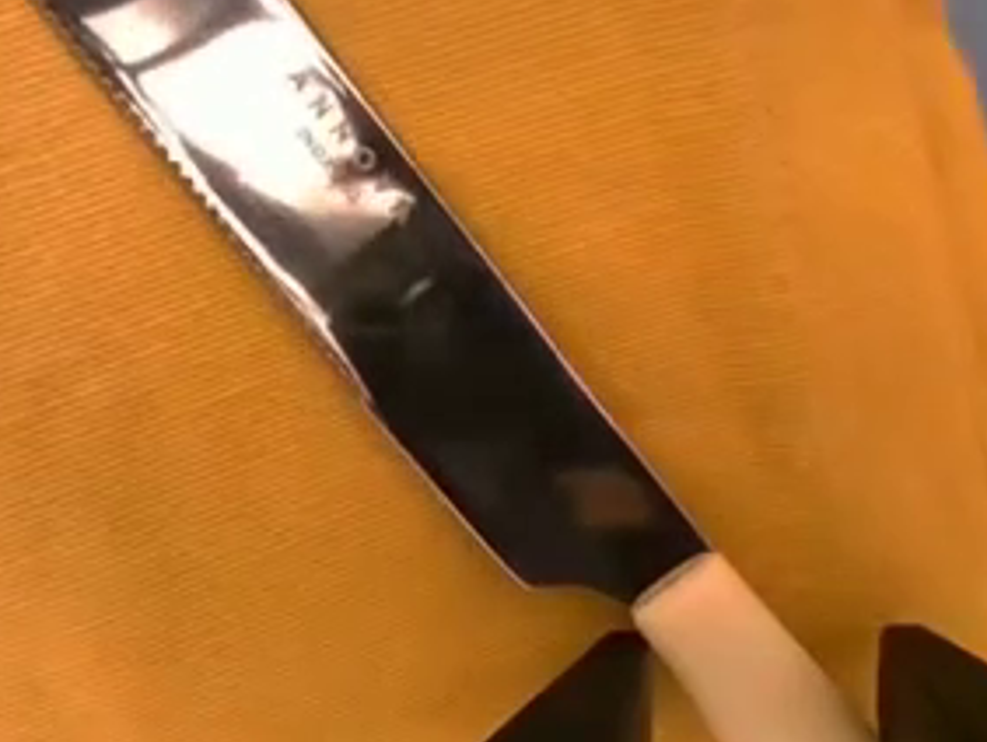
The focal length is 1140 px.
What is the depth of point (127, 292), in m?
0.096
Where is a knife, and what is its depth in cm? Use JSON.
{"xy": [362, 243], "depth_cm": 9.7}
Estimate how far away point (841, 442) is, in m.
0.109
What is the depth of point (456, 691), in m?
0.110
